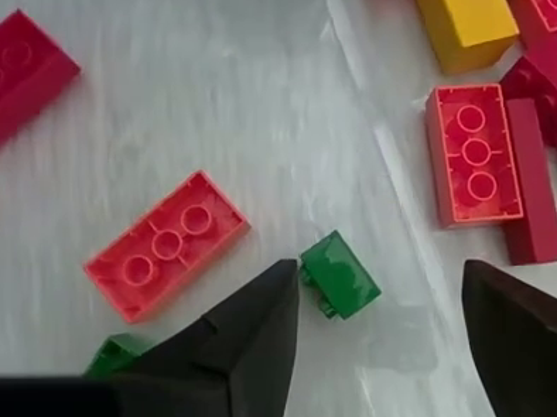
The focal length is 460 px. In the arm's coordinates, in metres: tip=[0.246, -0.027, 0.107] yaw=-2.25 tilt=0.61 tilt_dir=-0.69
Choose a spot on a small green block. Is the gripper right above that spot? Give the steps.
Small green block: at (339, 273)
Spot straight below the gripper: (358, 296)
Error right in the picture ≈ -0.007 m
Error up in the picture ≈ 0.009 m
Picture right, in the arm's axes = (cos(yaw), sin(yaw)) = (cos(-2.25), sin(-2.25)) = (-0.628, -0.778)
Picture up, in the arm's axes = (-sin(yaw), cos(yaw)) = (0.778, -0.628)
Move = error right × picture right + error up × picture up = -0.007 × (-0.628, -0.778) + 0.009 × (0.778, -0.628) = (0.011, 0.000) m
Goal = tip + move = (0.246, -0.027) + (0.011, 0.000) = (0.257, -0.027) m
Distance to move = √(0.011² + 0.000²) = 0.011 m
Lined up (within 0.02 m)? 0.011 < 0.02, so yes
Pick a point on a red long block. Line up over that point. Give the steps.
Red long block: at (166, 245)
Spot straight below the gripper: (358, 296)
Error right in the picture ≈ -0.083 m
Error up in the picture ≈ 0.022 m
Picture right, in the arm's axes = (cos(yaw), sin(yaw)) = (cos(-2.25), sin(-2.25)) = (-0.628, -0.778)
Picture up, in the arm's axes = (-sin(yaw), cos(yaw)) = (0.778, -0.628)
Move = error right × picture right + error up × picture up = -0.083 × (-0.628, -0.778) + 0.022 × (0.778, -0.628) = (0.069, 0.051) m
Goal = tip + move = (0.246, -0.027) + (0.069, 0.051) = (0.315, 0.024) m
Distance to move = √(0.069² + 0.051²) = 0.086 m
Lined up before moving (within 0.02 m)? 0.086 ≥ 0.02, so no
